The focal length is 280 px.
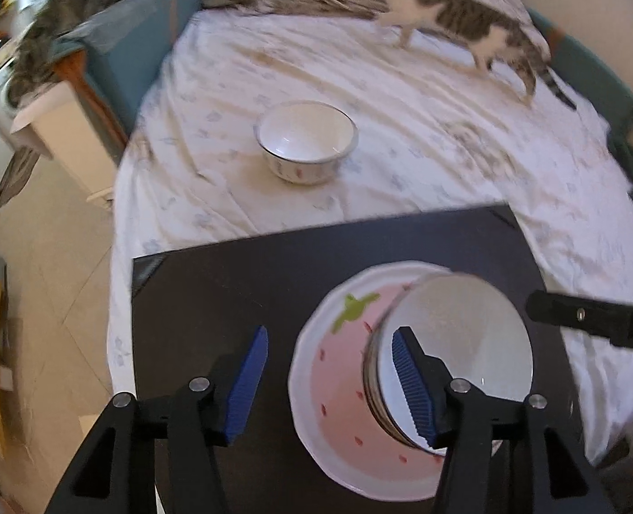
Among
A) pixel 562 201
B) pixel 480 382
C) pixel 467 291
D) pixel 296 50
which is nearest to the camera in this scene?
pixel 480 382

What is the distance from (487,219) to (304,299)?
9.66 inches

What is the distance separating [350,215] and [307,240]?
0.181ft

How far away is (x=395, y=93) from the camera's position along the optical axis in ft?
1.29

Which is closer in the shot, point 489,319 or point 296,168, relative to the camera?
point 489,319

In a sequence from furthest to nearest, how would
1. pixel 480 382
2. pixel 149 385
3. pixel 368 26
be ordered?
pixel 368 26 > pixel 149 385 > pixel 480 382

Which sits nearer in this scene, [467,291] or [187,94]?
[467,291]

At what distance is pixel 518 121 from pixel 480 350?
0.51 metres

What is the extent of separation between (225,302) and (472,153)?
15.26 inches

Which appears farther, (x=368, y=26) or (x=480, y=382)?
(x=368, y=26)

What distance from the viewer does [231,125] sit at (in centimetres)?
34.8

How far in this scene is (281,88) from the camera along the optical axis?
1.260ft

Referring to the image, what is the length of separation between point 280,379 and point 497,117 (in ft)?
1.71

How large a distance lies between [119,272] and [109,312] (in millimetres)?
48

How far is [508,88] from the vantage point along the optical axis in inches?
17.76

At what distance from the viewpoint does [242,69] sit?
407 mm

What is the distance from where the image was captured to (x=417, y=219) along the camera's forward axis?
0.967 ft

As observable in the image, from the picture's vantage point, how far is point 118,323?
0.23m

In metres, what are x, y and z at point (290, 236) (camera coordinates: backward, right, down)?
(-0.279, -0.027, -0.021)

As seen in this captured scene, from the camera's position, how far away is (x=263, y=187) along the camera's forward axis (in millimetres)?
304

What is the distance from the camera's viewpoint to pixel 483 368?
0.426 feet

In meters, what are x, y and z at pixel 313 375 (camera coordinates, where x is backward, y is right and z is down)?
(-0.189, -0.003, 0.086)

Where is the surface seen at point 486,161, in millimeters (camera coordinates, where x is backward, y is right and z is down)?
(-339, 251, -144)
